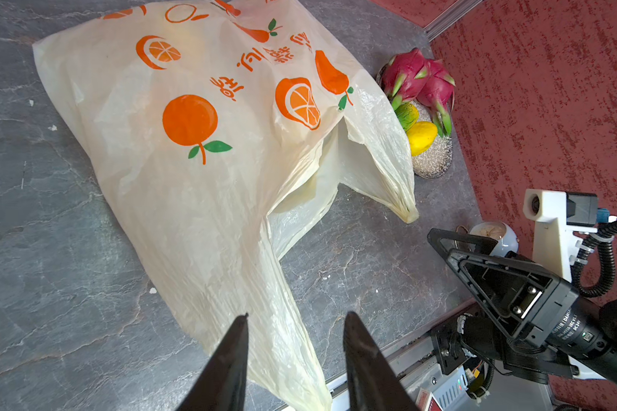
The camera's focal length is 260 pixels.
What's the remaining forward stroke to the bag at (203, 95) in cm? Tell me briefly. Approx. 17 centimetres.
Self-check: in my camera frame, up or down to aim at the bag? Tell me briefly. Shift up, then it points at the bag.
